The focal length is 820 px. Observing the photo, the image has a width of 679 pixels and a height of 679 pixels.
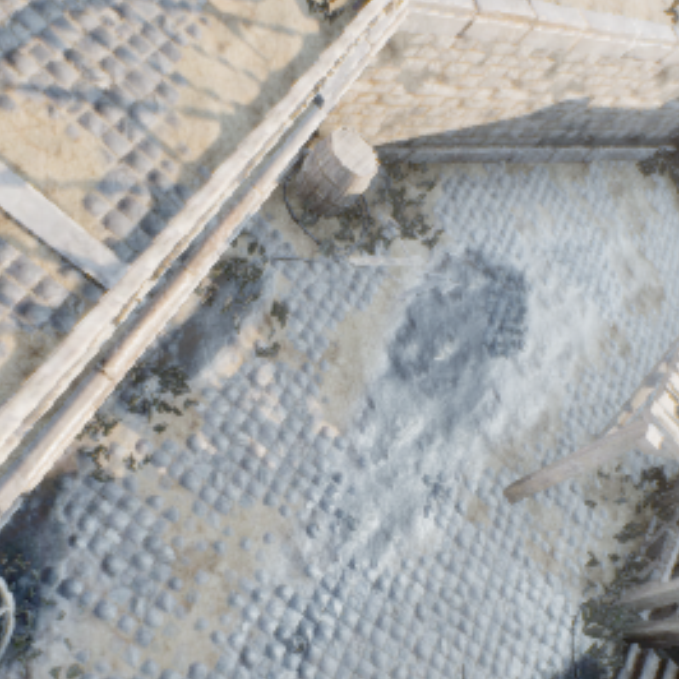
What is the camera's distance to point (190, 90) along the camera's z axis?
879cm

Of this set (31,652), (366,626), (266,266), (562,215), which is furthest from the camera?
(562,215)

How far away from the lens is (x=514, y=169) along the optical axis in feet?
59.0

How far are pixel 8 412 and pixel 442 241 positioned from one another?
11.5 meters

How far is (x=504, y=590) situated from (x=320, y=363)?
4516 mm

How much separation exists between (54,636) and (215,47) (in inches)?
258

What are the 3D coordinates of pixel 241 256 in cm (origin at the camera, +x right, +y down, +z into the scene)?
(-147, -113, 1260)

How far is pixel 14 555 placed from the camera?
8.68 meters

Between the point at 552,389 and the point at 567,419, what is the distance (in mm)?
638

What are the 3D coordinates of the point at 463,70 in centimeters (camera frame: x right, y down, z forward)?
(201, -419, 1405)

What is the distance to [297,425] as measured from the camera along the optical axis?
38.1 feet

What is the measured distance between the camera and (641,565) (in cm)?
1397

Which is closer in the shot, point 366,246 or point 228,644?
point 228,644

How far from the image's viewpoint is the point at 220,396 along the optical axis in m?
11.2

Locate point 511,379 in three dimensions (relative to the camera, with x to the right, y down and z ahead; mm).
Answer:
(3100, 808, 14710)

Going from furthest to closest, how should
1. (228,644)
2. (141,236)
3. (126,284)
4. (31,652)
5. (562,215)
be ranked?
(562,215), (228,644), (31,652), (141,236), (126,284)

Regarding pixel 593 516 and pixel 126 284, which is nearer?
pixel 126 284

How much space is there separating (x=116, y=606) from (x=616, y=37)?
504 inches

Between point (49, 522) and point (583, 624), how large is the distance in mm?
8567

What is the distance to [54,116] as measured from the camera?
7.68 m

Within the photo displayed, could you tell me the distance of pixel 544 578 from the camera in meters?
12.8

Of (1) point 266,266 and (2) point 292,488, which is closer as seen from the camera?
(2) point 292,488

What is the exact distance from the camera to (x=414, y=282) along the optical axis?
14.5 metres
